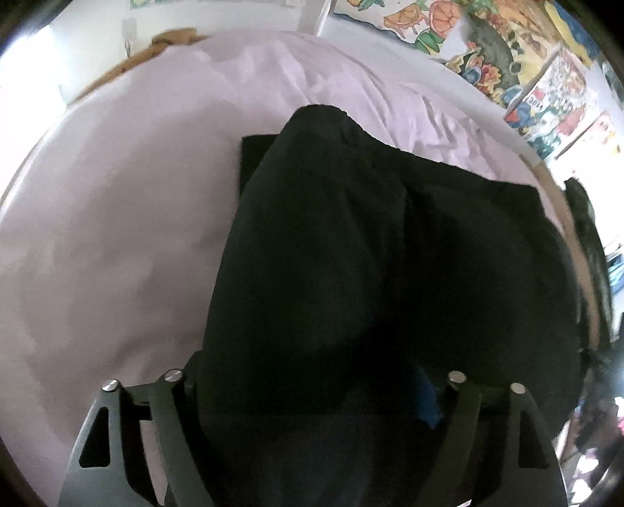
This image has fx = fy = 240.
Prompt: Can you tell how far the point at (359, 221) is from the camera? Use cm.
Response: Roughly 13.1 cm.

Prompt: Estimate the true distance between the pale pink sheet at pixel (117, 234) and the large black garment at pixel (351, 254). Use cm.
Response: It comes to 15.7 cm.

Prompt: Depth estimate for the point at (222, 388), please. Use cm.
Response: It's roughly 7.8 cm from the lens.

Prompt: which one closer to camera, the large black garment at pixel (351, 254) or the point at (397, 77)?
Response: The large black garment at pixel (351, 254) is closer to the camera.

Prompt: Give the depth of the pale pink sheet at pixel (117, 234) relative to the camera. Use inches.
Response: Roughly 4.9 in.

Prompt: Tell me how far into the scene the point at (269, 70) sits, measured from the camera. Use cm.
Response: Around 24.1 cm.

